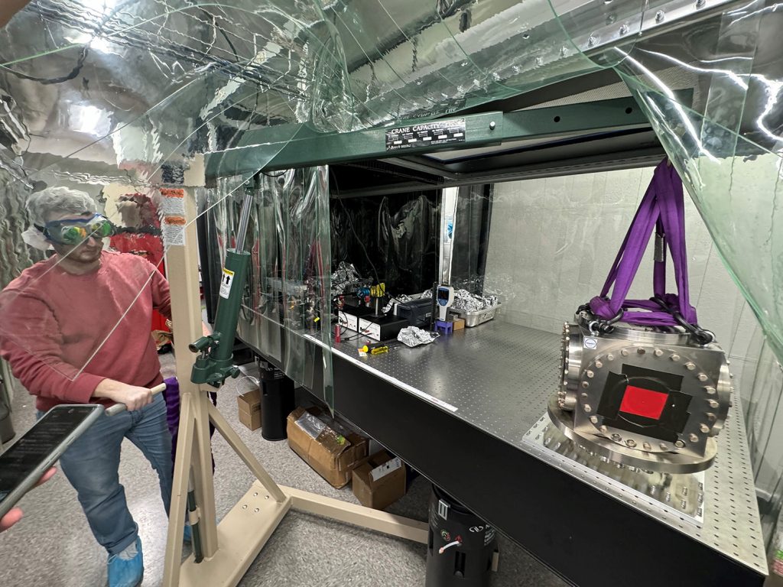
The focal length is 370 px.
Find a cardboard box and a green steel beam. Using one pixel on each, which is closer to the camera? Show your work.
Cardboard box: at (325, 445), depth ≈ 197.2 cm
Green steel beam: at (372, 141), depth ≈ 114.0 cm
Depths: 114.0 < 197.2
Answer: green steel beam
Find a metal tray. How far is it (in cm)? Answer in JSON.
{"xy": [478, 316], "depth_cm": 211.7}
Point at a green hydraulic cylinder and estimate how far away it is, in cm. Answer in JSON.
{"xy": [226, 312], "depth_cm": 126.6}
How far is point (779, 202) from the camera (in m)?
0.705
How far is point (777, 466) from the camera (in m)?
1.327
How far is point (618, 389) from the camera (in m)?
0.934
